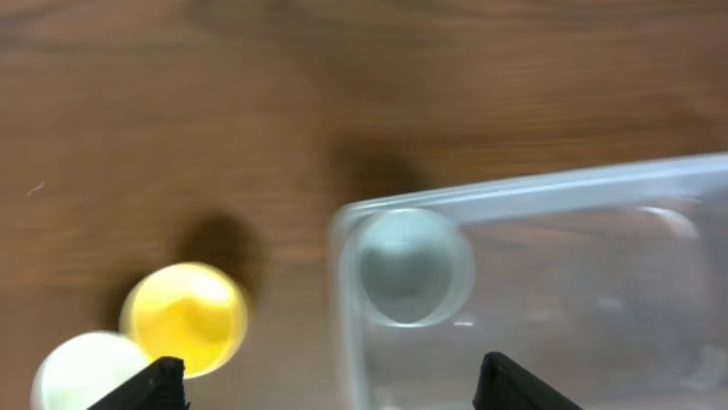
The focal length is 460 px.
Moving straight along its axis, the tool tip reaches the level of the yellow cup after 23.1 cm.
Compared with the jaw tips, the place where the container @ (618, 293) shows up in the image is higher.
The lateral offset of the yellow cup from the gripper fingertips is 11.4 cm left.
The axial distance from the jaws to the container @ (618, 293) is 23.9 cm.
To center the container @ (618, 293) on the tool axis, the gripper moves 24.4 cm right and 15.1 cm down.
